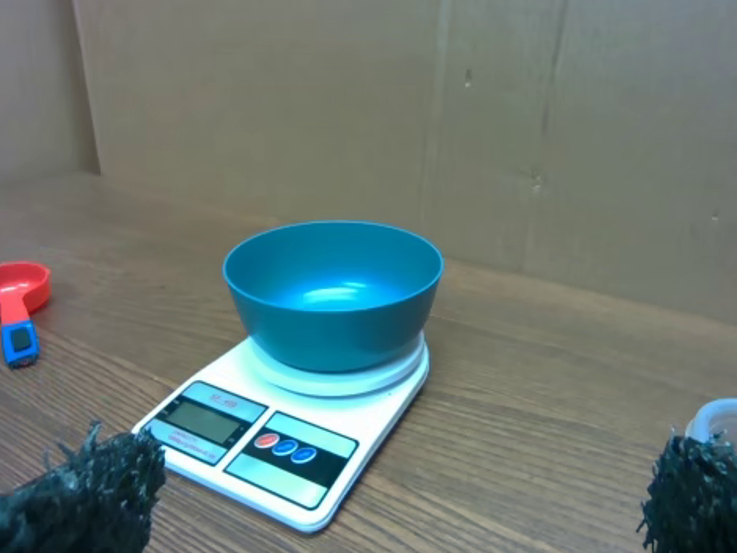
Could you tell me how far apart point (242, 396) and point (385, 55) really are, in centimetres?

Straight line: 45.4cm.

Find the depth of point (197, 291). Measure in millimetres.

It's roughly 573mm from the lens.

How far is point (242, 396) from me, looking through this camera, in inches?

I'd estimate 14.7in.

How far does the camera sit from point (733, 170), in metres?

It's about 0.478m away.

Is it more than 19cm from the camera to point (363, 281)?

Yep

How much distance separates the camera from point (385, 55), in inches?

Approximately 24.8in.

